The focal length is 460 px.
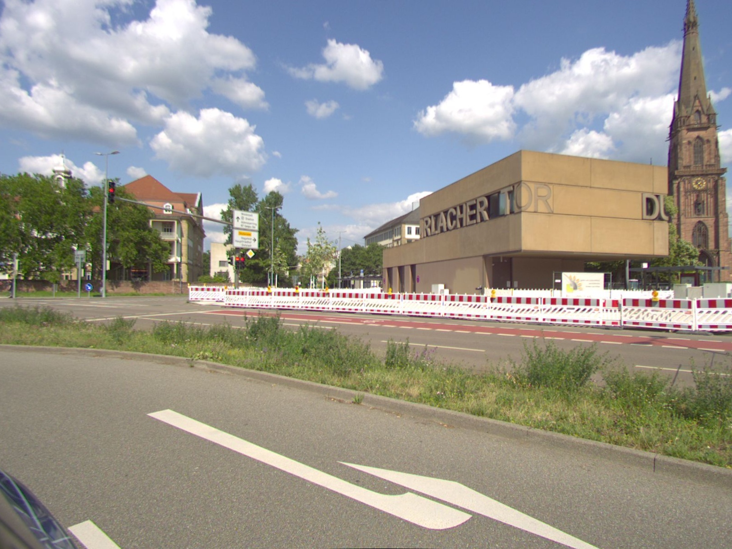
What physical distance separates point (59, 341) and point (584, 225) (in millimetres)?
21459

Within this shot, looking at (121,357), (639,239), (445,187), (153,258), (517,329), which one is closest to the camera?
(121,357)

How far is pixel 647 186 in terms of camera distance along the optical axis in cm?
2319

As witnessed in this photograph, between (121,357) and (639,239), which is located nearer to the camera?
(121,357)

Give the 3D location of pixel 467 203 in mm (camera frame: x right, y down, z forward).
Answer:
(5971, -4026, 26495)

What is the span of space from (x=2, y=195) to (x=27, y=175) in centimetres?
663

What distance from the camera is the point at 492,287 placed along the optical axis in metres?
24.7

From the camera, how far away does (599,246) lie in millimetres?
22299

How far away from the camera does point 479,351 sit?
10.3 metres

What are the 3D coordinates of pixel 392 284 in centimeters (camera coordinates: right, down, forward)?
(236, 85, 3943)

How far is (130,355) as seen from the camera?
28.8ft

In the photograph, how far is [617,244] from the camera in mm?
22574

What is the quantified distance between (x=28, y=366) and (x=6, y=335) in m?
5.79

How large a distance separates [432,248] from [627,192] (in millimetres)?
12424

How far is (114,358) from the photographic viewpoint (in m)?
8.83

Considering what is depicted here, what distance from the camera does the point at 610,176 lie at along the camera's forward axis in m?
22.6

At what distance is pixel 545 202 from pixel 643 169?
6.42 metres

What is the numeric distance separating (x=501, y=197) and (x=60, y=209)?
7517cm

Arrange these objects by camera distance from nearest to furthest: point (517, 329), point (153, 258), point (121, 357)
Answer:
1. point (121, 357)
2. point (517, 329)
3. point (153, 258)

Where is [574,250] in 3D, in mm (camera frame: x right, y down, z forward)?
(10235, -1139, 21861)

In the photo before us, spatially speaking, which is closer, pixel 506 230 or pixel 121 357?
pixel 121 357

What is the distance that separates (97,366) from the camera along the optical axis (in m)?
8.06

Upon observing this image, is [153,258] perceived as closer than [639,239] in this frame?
No
